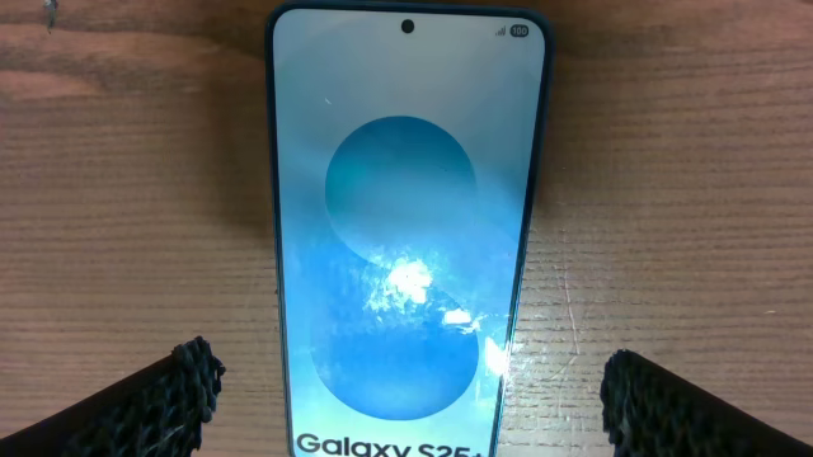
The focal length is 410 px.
axial distance tip to the phone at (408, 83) (cm) = 4.2
claw alignment to the phone (cm; count left and up as positive) = -0.1, +5.9
